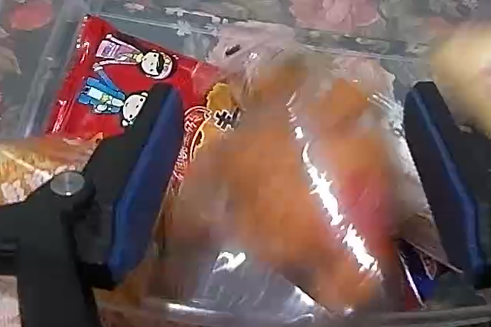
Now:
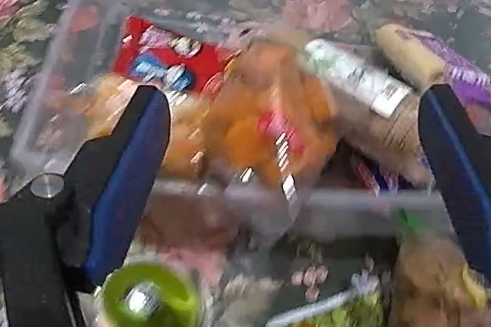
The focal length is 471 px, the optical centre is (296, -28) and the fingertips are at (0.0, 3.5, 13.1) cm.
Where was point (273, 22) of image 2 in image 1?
[278, 23]
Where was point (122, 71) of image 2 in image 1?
[70, 95]
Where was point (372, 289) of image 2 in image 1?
out of view
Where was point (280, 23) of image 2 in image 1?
[287, 24]
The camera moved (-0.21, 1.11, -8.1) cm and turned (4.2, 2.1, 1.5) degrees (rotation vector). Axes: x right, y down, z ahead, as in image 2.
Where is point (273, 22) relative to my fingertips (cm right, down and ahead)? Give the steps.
Match in image 1: (278, 23)
Lens distortion: small
With the camera's turn undone = (278, 23) rotated by (-4.2, -2.1, -1.5) degrees = (262, 59)
Shift in y = 59 - 22 = 37 px
Pixels from centre = 59 - (-28) = 87 px
Depth = (focal length · move down - pixels from centre · move ahead) / shift = (471 · 1.11 - 87 · (-8.1)) / 37 = (522.81 - (-704.7)) / 37 = 1227.51 / 37 = 33.2 cm
Right of the camera = (x - centre x) · depth / focal length = (273 - 296) · 33.2 / 471 = -1.6 cm
Down from the camera = (y - centre y) · depth / focal length = (22 - (-28)) · 33.2 / 471 = 3.5 cm
From the fingertips = (right, down, depth) - fingertips = (-1.6, 3.5, 33.2) - (0.0, 3.5, 13.1) = (-1.6, 0.0, 20.1) cm
If I closed now, would that point be between the fingertips? no
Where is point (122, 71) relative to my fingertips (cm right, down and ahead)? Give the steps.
Match in image 1: (70, 95)
Lens distortion: too large to triangulate
Depth ≈ 25.1 cm
Right of the camera ≈ -9.9 cm
Down from the camera ≈ 5.6 cm
From the fingertips = (right, down, depth) - fingertips = (-9.9, 5.6, 25.1) - (0.0, 3.5, 13.1) = (-9.9, 2.1, 12.0) cm
If I closed now, would that point be between the fingertips? no
